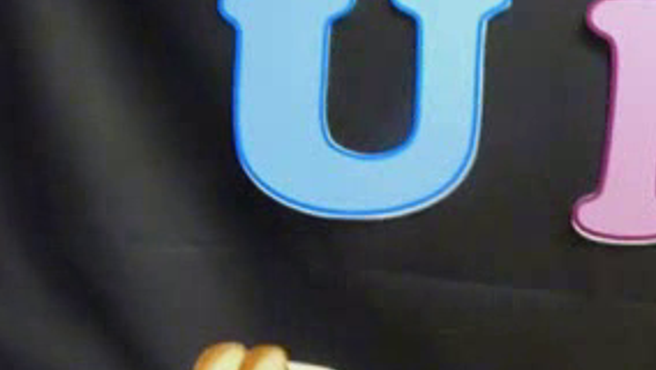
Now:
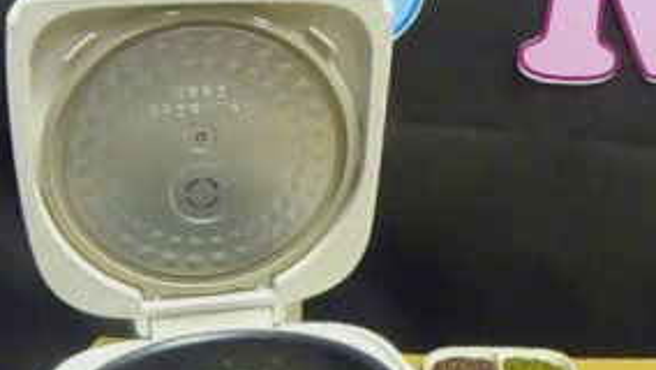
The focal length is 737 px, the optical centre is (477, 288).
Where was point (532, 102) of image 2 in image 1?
[591, 262]
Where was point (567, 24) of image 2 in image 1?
[624, 179]
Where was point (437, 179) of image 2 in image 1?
[495, 341]
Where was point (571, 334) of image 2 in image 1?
out of view
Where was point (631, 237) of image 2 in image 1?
out of view
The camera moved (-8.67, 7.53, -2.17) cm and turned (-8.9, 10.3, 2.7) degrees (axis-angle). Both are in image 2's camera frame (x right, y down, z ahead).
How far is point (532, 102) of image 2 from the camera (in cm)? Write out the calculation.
In image 1: (591, 262)
Lens distortion: too large to triangulate
Depth by eye ≈ 79.0 cm
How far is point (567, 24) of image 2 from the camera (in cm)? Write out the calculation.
In image 1: (624, 179)
Lens distortion: too large to triangulate
Depth by eye ≈ 76.4 cm
